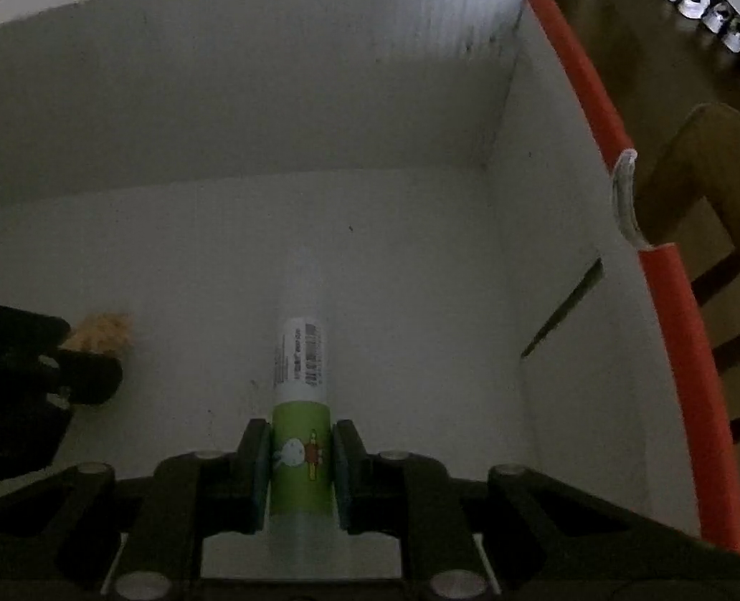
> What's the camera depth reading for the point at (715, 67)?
roughly 1.571 m
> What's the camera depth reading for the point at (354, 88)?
roughly 0.201 m
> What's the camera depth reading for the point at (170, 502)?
roughly 0.074 m
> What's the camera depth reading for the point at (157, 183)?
roughly 0.235 m
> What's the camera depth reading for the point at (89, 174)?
roughly 0.222 m
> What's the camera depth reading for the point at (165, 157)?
roughly 0.222 m
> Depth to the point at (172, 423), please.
roughly 0.188 m
